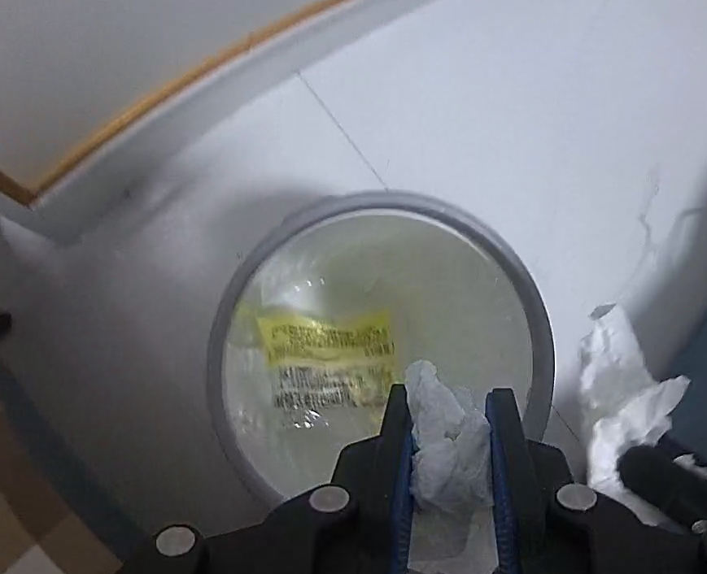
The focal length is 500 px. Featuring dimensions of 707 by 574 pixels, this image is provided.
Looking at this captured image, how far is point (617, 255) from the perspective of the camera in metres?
0.554

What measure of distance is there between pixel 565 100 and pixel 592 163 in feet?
0.291

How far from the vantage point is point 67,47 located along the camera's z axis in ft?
0.713

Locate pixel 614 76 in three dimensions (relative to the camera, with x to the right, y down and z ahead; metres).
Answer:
(0.349, -0.295, 0.578)

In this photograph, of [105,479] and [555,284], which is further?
[555,284]

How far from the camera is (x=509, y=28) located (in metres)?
0.548

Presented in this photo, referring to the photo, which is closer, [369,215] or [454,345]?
[369,215]

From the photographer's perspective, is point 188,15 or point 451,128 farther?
point 451,128

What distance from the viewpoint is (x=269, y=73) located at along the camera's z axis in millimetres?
443

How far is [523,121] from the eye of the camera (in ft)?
1.780

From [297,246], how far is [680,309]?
0.563 meters

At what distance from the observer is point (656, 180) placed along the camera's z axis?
0.579 m

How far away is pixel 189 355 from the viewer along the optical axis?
0.455 m

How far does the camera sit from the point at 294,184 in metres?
0.487

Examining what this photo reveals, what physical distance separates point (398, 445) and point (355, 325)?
313 millimetres

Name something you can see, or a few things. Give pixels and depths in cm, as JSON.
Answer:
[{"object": "round grey trash bin", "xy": [535, 313], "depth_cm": 28.5}, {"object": "crumpled white tissue", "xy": [446, 451], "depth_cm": 10.2}, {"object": "yellow printed wrapper", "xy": [328, 341], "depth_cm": 40.4}]

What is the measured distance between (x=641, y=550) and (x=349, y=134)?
487 mm

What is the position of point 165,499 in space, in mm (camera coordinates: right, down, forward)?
(-191, 204, 436)
